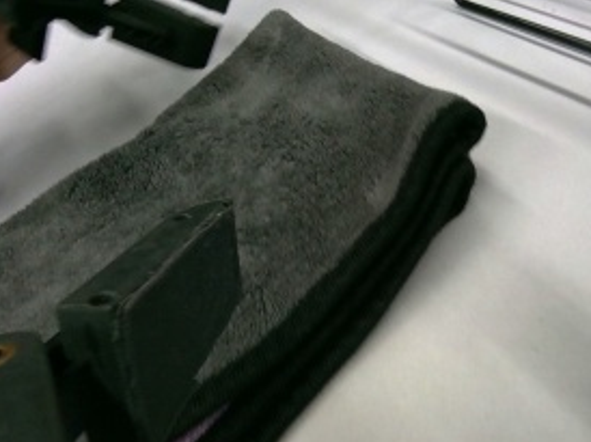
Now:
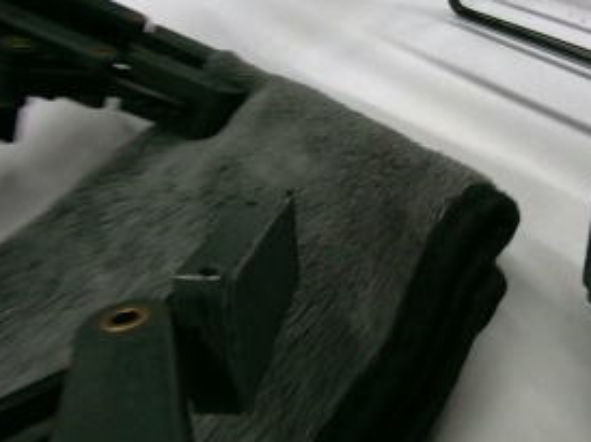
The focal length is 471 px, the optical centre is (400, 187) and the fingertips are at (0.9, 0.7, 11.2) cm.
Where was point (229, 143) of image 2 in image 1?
[279, 87]
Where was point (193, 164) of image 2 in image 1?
[252, 101]
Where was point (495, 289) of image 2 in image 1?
[466, 173]
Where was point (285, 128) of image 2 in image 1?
[324, 77]
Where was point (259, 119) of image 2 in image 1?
[304, 69]
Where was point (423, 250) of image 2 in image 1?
[419, 143]
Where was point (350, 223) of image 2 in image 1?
[370, 137]
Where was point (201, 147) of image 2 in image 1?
[255, 89]
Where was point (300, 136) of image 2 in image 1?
[336, 83]
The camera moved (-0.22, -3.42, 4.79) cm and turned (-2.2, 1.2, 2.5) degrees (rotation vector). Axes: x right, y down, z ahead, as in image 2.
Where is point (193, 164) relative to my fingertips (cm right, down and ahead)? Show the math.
Match in image 1: (252, 101)
Lens distortion: small
Without the rotation = (252, 101) rotated by (2.2, -1.2, -2.5) degrees = (236, 88)
Shift in y = 88 - 164 = -76 px
Pixels from centre = 88 - 187 = -99 px
Depth = (focal length × move down - pixels from centre × move ahead) / shift = (471 × (-3.42) - (-99) × 4.79) / (-76) = (-1610.82 - (-474.21)) / (-76) = -1136.61 / (-76) = 15.0 cm
Right of the camera = (x - centre x) × depth / focal length = (193 - 400) × 15.0 / 471 = -6.6 cm
Down from the camera = (y - centre y) × depth / focal length = (164 - 187) × 15.0 / 471 = -0.7 cm
From the fingertips = (right, down, depth) - fingertips = (-6.6, -0.7, 15.0) - (0.9, 0.7, 11.2) = (-7.5, -1.4, 3.8) cm
Between the fingers? no
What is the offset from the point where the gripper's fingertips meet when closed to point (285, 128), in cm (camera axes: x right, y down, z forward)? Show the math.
Match in image 1: (324, 77)
Lens distortion: small
Without the rotation = (324, 77) rotated by (2.2, -1.2, -2.5) degrees = (308, 61)
Shift in y = 61 - 128 = -67 px
Pixels from centre = 61 - 187 = -126 px
Depth = (focal length × move down - pixels from centre × move ahead) / shift = (471 × (-3.42) - (-126) × 4.79) / (-67) = (-1610.82 - (-603.54)) / (-67) = -1007.28 / (-67) = 15.0 cm
Right of the camera = (x - centre x) × depth / focal length = (285 - 400) × 15.0 / 471 = -3.7 cm
Down from the camera = (y - centre y) × depth / focal length = (128 - 187) × 15.0 / 471 = -1.9 cm
From the fingertips = (right, down, depth) - fingertips = (-3.7, -1.9, 15.0) - (0.9, 0.7, 11.2) = (-4.6, -2.6, 3.8) cm
Between the fingers? no
